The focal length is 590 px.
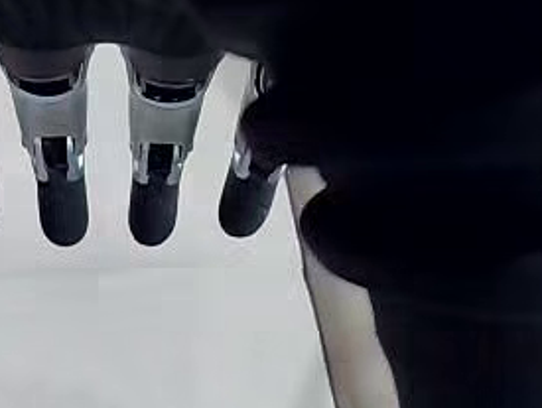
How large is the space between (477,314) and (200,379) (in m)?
0.370

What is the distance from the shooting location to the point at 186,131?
155mm

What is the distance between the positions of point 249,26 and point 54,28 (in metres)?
0.035

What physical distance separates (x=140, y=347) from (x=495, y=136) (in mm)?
342

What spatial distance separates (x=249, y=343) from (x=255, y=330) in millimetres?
15

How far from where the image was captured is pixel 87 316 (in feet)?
1.120

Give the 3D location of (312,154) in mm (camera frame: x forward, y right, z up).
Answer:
(71, 4, 5)

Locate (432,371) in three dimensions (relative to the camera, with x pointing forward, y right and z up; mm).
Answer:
(71, 19, -20)

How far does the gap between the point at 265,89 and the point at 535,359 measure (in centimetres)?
4.1

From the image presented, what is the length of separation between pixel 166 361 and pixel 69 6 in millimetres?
333

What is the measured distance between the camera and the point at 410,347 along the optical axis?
7.3cm

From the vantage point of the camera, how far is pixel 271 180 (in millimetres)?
165

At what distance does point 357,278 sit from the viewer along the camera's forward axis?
0.240 feet

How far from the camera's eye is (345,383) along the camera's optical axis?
22.64 inches

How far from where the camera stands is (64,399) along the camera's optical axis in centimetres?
30.8

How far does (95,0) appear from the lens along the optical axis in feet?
0.266

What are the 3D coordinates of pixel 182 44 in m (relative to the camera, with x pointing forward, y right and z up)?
(0.094, -0.014, 0.023)

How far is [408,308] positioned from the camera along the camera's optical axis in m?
0.070
